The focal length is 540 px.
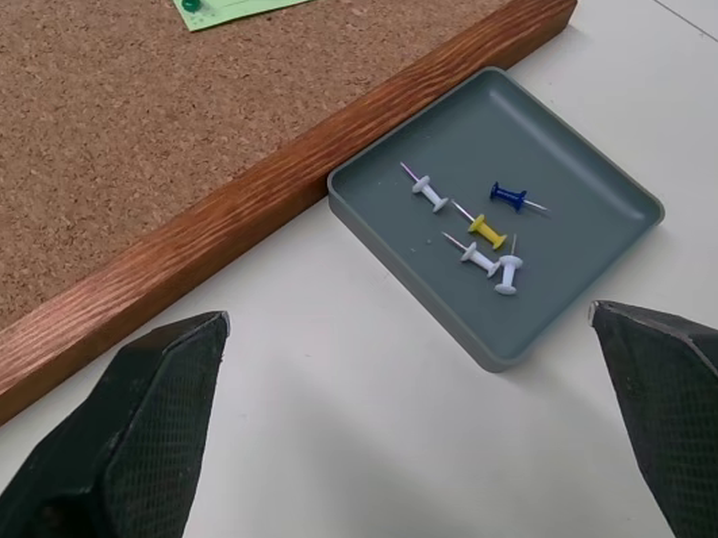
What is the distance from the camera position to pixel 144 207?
0.580 ft

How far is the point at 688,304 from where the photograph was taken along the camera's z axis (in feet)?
0.626

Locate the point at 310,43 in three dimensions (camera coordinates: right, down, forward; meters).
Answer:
(-0.019, -0.090, 0.213)

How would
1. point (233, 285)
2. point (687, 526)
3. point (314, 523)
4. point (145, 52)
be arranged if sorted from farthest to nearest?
1. point (145, 52)
2. point (233, 285)
3. point (314, 523)
4. point (687, 526)

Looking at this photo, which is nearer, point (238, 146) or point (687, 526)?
point (687, 526)

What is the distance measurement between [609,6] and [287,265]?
206mm

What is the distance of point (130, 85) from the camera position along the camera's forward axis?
0.645 ft

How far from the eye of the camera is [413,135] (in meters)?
0.203

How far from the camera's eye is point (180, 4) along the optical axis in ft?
0.704

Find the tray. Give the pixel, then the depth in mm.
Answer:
(571,149), 207 mm

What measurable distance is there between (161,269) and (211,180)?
37mm

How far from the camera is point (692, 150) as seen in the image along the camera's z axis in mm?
221

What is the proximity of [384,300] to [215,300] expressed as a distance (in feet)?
0.185

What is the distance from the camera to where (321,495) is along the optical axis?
15.4 cm

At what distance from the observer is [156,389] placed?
0.228ft

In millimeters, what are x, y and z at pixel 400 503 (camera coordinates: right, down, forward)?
(12, 69, 155)

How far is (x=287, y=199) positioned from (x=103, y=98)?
0.264ft

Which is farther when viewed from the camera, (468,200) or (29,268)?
(468,200)
